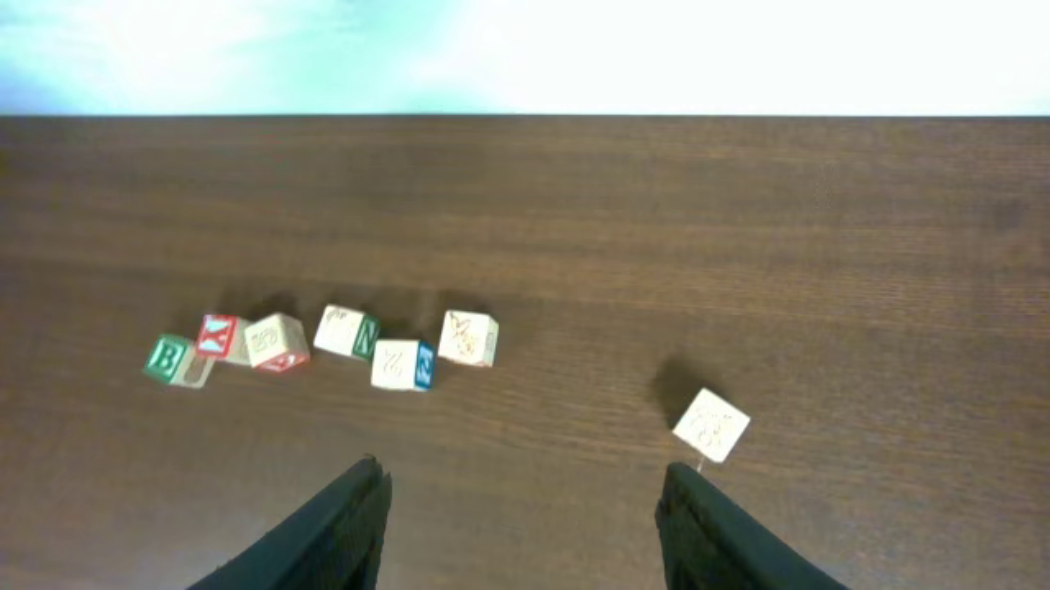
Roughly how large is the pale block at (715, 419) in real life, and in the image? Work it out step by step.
True span ≈ 3.1 cm
Endpoints: (696, 448), (727, 403)
Span in the image = √((727 − 696)² + (448 − 403)²) = 55 px
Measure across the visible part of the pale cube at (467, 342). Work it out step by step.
True span ≈ 3.2 cm
Endpoints: (465, 362), (472, 313)
Span in the image = √((472 − 465)² + (362 − 313)²) = 49 px
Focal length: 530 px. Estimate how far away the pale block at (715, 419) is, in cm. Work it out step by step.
Distance = focal length × true span ÷ span in the image = 530 × 3.1 ÷ 55 = 29.9 cm
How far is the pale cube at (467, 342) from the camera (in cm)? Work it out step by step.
Distance = focal length × true span ÷ span in the image = 530 × 3.2 ÷ 49 = 34.6 cm
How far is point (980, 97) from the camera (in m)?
0.334
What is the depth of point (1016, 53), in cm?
29.7
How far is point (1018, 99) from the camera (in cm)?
33.1
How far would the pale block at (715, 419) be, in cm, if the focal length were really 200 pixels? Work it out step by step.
Distance = focal length × true span ÷ span in the image = 200 × 3.1 ÷ 55 = 11.3 cm
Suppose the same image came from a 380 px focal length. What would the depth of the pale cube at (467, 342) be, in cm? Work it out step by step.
Distance = focal length × true span ÷ span in the image = 380 × 3.2 ÷ 49 = 24.8 cm
